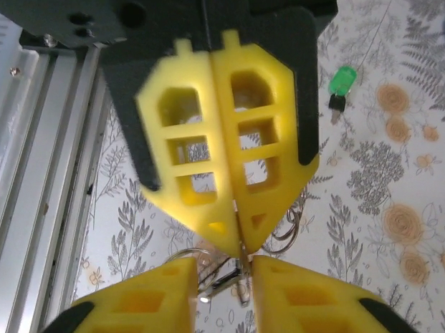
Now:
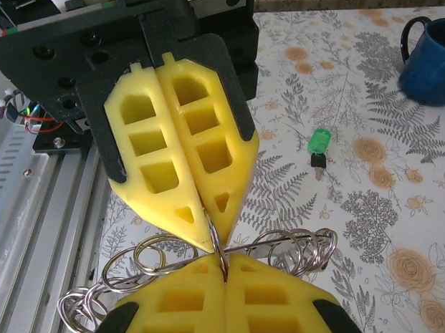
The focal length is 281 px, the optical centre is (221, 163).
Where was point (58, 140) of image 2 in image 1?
[49, 37]
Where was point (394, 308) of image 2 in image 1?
[378, 256]
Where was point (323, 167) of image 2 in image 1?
[341, 110]
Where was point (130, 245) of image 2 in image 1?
[131, 166]
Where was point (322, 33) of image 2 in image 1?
out of view
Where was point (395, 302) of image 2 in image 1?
[381, 251]
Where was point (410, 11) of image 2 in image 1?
out of view
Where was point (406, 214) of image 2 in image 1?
[412, 172]
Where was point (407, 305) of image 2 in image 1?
[390, 255]
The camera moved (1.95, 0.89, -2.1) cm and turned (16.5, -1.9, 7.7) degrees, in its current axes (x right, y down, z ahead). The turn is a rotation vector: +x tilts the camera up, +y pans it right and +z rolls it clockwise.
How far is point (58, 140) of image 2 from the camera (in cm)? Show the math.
In image 1: (49, 37)
Lens distortion: small
With the camera's turn undone = (49, 37) rotated by (-16.5, 1.9, -7.7) degrees = (64, 147)
Disparity in y = 147 - 140 = 7 px, too small to triangulate
Depth by eye ~ 35.1 cm
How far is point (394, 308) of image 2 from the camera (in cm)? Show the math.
In image 1: (378, 256)
Lens distortion: small
With the camera's turn undone = (378, 256) rotated by (-16.5, 1.9, -7.7) degrees = (433, 333)
Disparity in x = 433 - 394 = 39 px
Pixels from centre = 433 - 221 = 212 px
Depth = (focal length * move right - pixels from centre * move ahead) / disparity = (281 * 1.95 - 212 * (-2.1)) / 39 = (547.95 - (-445.2)) / 39 = 993.15 / 39 = 25.5 cm
